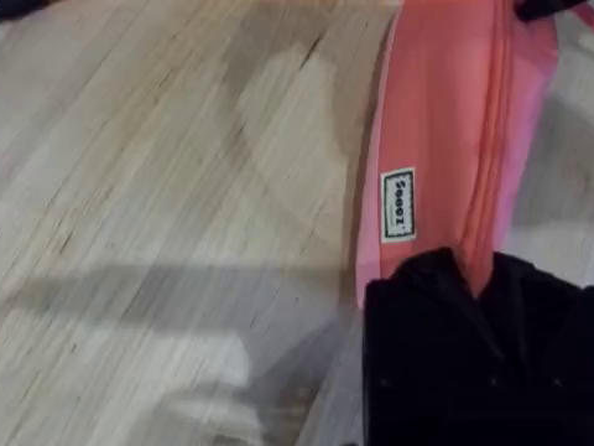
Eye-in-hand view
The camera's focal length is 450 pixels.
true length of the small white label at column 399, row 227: 34 millimeters
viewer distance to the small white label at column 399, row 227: 211 millimeters
